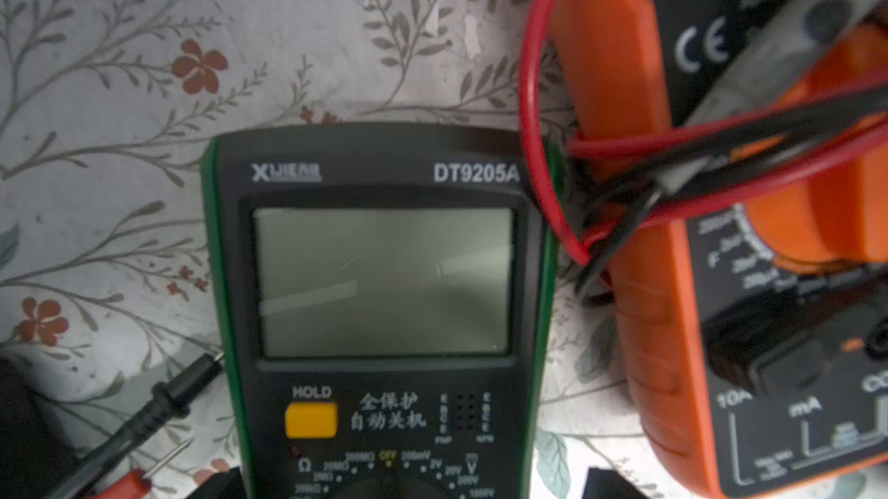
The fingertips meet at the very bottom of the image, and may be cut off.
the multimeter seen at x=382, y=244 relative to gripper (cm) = 0.6 left, then 5.8 up, then 1.5 forward
